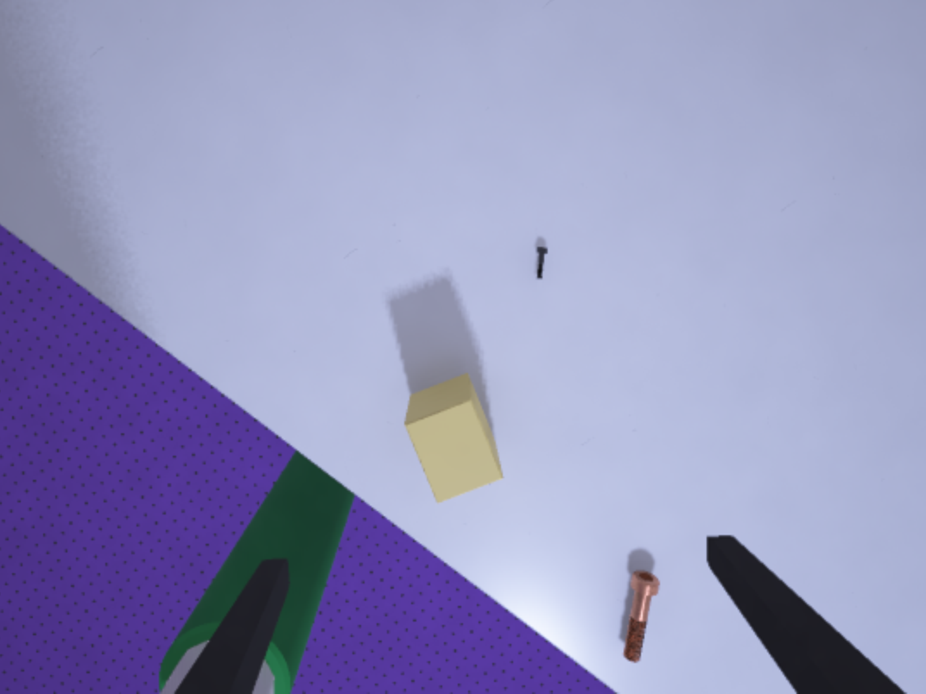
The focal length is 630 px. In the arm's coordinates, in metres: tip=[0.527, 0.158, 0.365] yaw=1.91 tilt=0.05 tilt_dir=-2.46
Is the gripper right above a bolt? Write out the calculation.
Bolt: pixel (541, 261)
Where the gripper would land: (463, 324)
Offset right in the image ≈ 0.054 m
Offset up in the image ≈ 0.040 m
Image right, in the arm's axes = (cos(yaw), sin(yaw)) = (cos(1.91), sin(1.91)) = (-0.333, 0.943)
Image up, in the arm's axes = (-sin(yaw), cos(yaw)) = (-0.943, -0.333)
Move = offset right × image right + offset up × image up = 0.054 × (-0.333, 0.943) + 0.040 × (-0.943, -0.333) = (-0.056, 0.038) m
New position = tip + move = (0.527, 0.158) + (-0.056, 0.038) = (0.471, 0.196) m
Length of the move = √((-0.056)² + 0.038²) = 0.068 m
Lined up (within 0.02 m)? 0.068 ≥ 0.02, so no
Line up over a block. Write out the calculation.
Block: pixel (453, 439)
Where the gripper would land: (463, 324)
Offset right in the image ≈ -0.010 m
Offset up in the image ≈ -0.057 m
Image right, in the arm's axes = (cos(yaw), sin(yaw)) = (cos(1.91), sin(1.91)) = (-0.333, 0.943)
Image up, in the arm's axes = (-sin(yaw), cos(yaw)) = (-0.943, -0.333)
Move = offset right × image right + offset up × image up = -0.010 × (-0.333, 0.943) + (-0.057) × (-0.943, -0.333) = (0.057, 0.010) m
New position = tip + move = (0.527, 0.158) + (0.057, 0.010) = (0.584, 0.168) m
Length of the move = √(0.057² + 0.010²) = 0.058 m
Lined up to begin with (within 0.02 m)? 0.058 ≥ 0.02, so no
